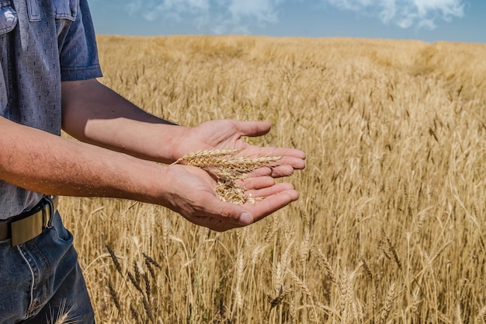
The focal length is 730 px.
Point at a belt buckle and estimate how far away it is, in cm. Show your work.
Pixel: (31, 224)
Opposite edges: (12, 241), (54, 207)
Size in the image = √((54 − 12)² + (241 − 207)²) = 54 px
Physical size ≈ 7.5 cm
Depth = focal length × physical size / size in the image = 730 × 7.5 / 54 = 101.4 cm
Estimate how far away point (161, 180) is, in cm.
91.7
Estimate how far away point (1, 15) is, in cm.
97.2
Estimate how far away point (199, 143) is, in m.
1.13
